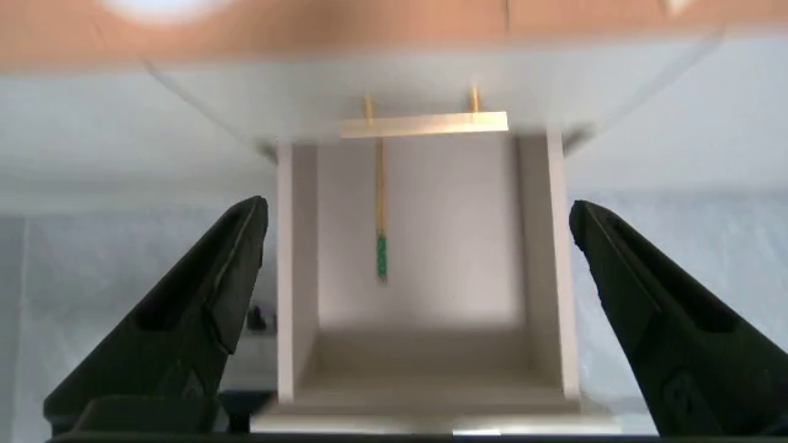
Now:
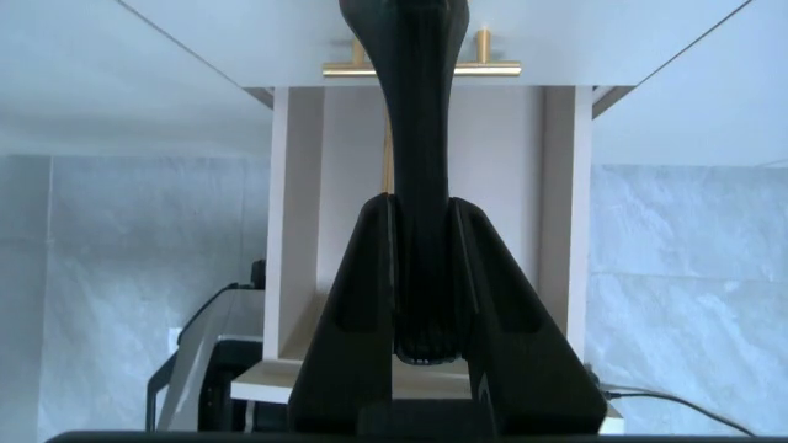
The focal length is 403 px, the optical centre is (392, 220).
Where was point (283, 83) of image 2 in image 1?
[286, 139]
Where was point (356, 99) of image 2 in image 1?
[347, 153]
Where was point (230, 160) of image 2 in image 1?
[216, 208]
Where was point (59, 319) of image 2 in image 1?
[32, 383]
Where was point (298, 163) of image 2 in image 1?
[301, 211]
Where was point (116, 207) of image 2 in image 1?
[97, 261]
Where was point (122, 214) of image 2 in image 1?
[103, 268]
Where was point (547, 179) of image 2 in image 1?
[526, 213]
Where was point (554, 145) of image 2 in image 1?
[531, 183]
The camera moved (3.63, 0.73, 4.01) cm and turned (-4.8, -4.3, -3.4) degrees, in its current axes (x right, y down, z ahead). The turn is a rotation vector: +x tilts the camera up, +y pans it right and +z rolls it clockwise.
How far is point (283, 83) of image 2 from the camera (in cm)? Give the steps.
Same point in image 1: (286, 139)
Lens distortion: small
With the camera's turn undone = (286, 139) rotated by (4.8, 4.3, 3.4) degrees = (322, 100)
Shift in x = 322 - 283 = 39 px
Pixels from centre = 322 - 392 = -70 px
Depth = (focal length * move right - pixels from centre * move ahead) / shift = (403 * 3.63 - (-70) * 4.01) / 39 = (1462.89 - (-280.7)) / 39 = 1743.59 / 39 = 44.7 cm
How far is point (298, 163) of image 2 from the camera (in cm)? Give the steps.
Same point in image 1: (301, 211)
Lens distortion: small
With the camera's turn undone = (301, 211) rotated by (4.8, 4.3, 3.4) degrees = (334, 173)
Shift in x = 334 - 298 = 36 px
Pixels from centre = 334 - 392 = -58 px
Depth = (focal length * move right - pixels from centre * move ahead) / shift = (403 * 3.63 - (-58) * 4.01) / 36 = (1462.89 - (-232.58)) / 36 = 1695.47 / 36 = 47.1 cm
